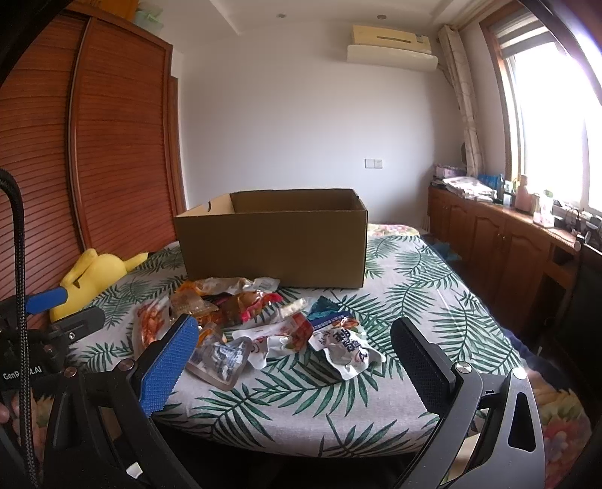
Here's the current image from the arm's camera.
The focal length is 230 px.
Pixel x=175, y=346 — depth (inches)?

I'd estimate 3.2 inches.

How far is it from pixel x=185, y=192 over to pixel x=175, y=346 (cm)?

Best guess: 256.8 centimetres.

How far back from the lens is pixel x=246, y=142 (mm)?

Maybe 2040 millimetres.

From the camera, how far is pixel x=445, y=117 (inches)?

Its depth is about 66.3 inches.

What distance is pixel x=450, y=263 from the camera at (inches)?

That's 57.0 inches.

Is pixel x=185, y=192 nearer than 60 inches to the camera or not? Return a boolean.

false

